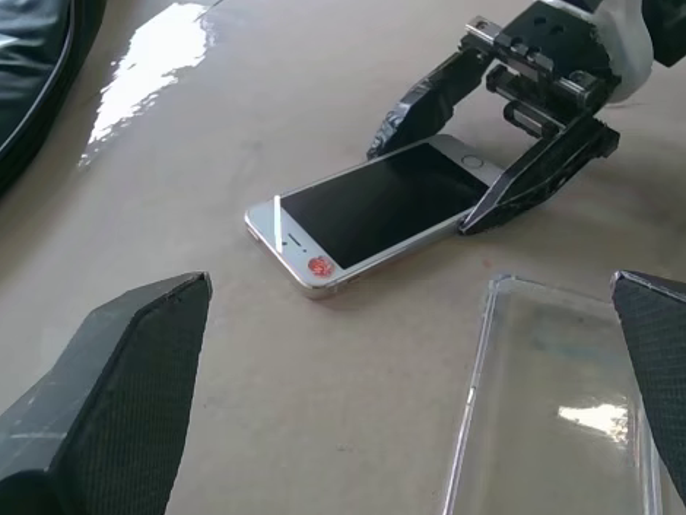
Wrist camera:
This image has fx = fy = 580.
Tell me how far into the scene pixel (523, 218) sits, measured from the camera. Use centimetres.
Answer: The depth is 26.2 centimeters.
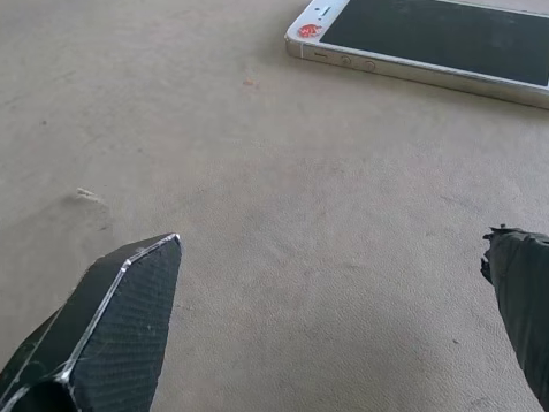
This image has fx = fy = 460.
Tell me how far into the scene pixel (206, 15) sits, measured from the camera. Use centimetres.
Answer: The depth is 23.8 centimeters.
